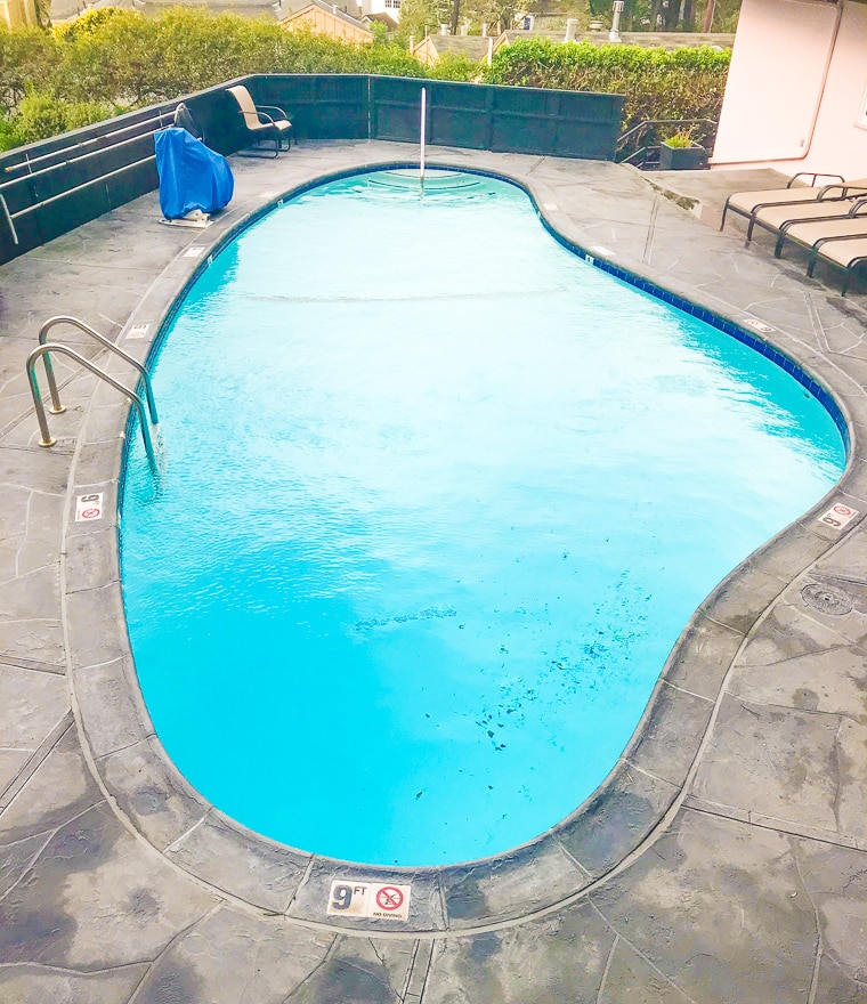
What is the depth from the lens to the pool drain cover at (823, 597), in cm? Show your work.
Edges: (800, 593), (853, 606)
Physical size across the view ≈ 35.7 cm
Size in pixels = √((853 − 800)² + (606 − 593)²) = 55 px
Focal length ≈ 810 px
Depth = focal length × physical size / size in pixels = 810 × 35.7 / 55 = 525.8 cm
